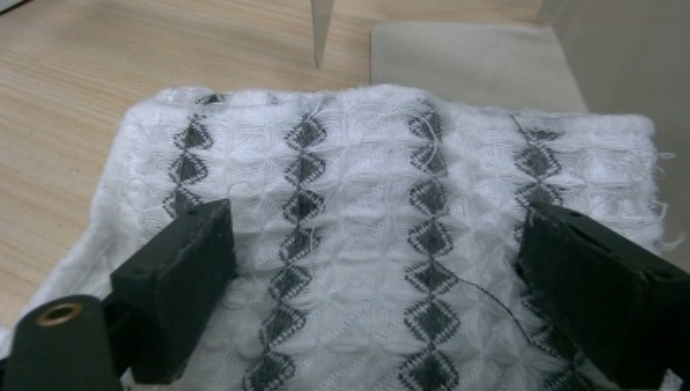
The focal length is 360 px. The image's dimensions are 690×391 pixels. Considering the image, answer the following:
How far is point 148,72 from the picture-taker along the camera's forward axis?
148 mm

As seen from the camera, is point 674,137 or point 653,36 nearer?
point 674,137

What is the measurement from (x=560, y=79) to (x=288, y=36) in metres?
0.12

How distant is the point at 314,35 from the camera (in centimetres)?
15.8

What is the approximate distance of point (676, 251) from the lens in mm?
102

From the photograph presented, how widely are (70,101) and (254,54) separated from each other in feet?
0.25

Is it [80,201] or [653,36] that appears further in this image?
[653,36]

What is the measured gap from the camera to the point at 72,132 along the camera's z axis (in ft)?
0.43

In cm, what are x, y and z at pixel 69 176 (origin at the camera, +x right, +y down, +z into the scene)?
(-9.5, -0.6, 12.1)

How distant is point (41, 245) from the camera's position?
0.355 feet

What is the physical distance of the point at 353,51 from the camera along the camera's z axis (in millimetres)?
156

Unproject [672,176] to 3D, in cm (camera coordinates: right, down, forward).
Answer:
(11.5, -0.6, 12.3)

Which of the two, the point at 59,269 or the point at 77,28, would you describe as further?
the point at 77,28

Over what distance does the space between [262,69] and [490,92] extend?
0.10m

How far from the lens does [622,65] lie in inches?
6.01

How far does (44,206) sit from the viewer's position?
115 millimetres

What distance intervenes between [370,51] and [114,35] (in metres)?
0.12
